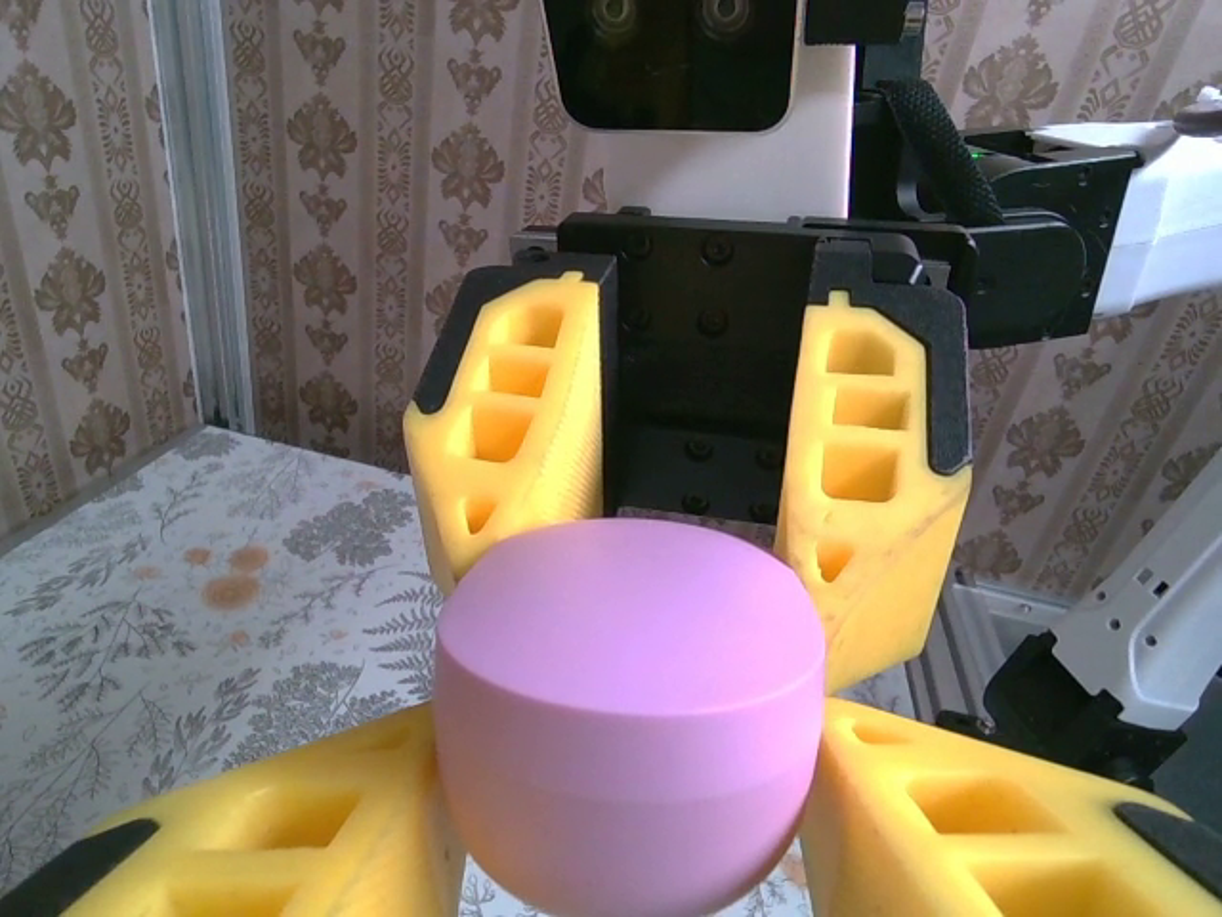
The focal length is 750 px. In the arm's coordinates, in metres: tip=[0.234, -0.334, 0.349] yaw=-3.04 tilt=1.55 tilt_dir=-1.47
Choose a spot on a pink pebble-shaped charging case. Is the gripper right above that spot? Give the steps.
Pink pebble-shaped charging case: at (631, 686)
Going straight down, the gripper lands at: (631, 732)
Offset right in the image ≈ -0.004 m
Offset up in the image ≈ -0.020 m, after correcting for the viewing angle (in raw pixels, the point is above the landing spot)
Image right, in the arm's axes = (cos(yaw), sin(yaw)) = (cos(-3.04), sin(-3.04)) = (-0.995, -0.101)
Image up, in the arm's axes = (-sin(yaw), cos(yaw)) = (0.101, -0.995)
Move = offset right · image right + offset up · image up = -0.004 · (-0.995, -0.101) + (-0.020) · (0.101, -0.995) = (0.002, 0.020) m
Target = tip + move = (0.234, -0.334) + (0.002, 0.020) = (0.236, -0.314) m
Distance to move = √(0.002² + 0.020²) = 0.02010 m
Lined up (within 0.02 m)? 0.02010 ≥ 0.02, so no
